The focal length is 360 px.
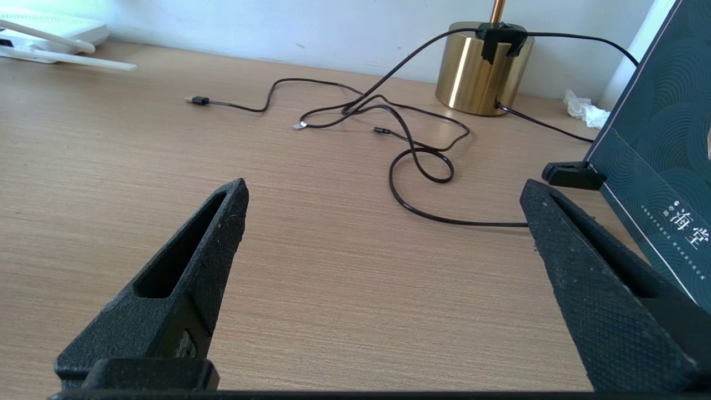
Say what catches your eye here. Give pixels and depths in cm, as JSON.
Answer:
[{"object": "crumpled white tissue", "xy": [583, 108], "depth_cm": 54.4}, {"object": "dark green board", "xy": [660, 161], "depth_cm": 32.5}]

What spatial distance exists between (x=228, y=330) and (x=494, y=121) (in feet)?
1.460

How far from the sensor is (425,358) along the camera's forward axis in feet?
0.751

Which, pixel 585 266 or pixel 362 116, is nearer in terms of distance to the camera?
pixel 585 266

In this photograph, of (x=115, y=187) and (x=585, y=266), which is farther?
(x=115, y=187)

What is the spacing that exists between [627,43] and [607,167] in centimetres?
28.9

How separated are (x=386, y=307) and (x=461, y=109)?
36.7 cm

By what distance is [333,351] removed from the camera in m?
0.226

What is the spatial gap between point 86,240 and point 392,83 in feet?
1.566

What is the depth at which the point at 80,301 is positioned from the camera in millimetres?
234

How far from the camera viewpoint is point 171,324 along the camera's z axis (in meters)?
0.067

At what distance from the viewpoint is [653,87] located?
1.127 feet

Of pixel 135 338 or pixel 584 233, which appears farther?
pixel 584 233

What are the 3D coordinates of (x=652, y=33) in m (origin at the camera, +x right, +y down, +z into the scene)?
(0.424, -0.247, 0.508)

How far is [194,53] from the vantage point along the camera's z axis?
1.973ft

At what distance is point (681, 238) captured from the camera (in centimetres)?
29.5

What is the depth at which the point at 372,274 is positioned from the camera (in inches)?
10.95

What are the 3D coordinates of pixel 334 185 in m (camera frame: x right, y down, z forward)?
(-0.027, -0.018, 0.361)
